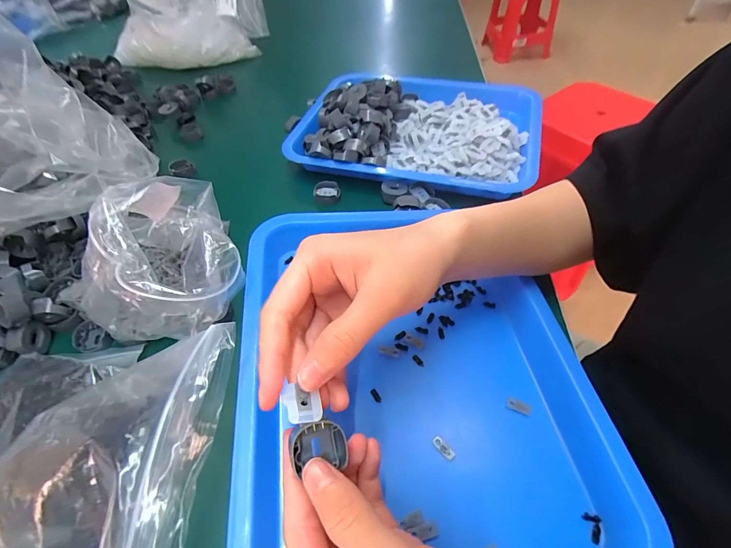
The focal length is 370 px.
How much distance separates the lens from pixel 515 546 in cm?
20.6

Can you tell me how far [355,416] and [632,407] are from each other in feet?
0.739

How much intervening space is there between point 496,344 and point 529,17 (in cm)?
262.7

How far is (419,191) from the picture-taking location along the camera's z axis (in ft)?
1.289

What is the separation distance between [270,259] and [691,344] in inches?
11.74

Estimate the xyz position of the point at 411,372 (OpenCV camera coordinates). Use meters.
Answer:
(0.033, 0.071, 0.268)

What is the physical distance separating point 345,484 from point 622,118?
1.189 meters

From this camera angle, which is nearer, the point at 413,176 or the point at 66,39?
the point at 413,176

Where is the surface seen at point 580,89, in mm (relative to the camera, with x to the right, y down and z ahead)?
(588, -504, 1018)

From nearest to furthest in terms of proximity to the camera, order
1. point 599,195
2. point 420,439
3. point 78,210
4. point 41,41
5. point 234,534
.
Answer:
point 234,534
point 420,439
point 599,195
point 78,210
point 41,41

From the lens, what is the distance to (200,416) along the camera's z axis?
20.0 centimetres

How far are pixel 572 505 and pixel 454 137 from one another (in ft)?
1.170

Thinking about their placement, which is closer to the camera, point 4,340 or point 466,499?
point 466,499

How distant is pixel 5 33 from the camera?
32.3cm

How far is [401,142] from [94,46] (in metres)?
0.922

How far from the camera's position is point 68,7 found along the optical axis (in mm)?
861

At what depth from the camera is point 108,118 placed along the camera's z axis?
13.96 inches

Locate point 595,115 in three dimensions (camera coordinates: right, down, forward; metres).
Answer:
(0.618, -0.425, 0.998)

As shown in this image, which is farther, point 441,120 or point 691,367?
point 441,120

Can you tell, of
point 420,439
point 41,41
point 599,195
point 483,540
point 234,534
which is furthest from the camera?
point 41,41

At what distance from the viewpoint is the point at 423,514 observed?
21.3 cm

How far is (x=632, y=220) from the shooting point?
271mm

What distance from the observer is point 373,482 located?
19.3cm
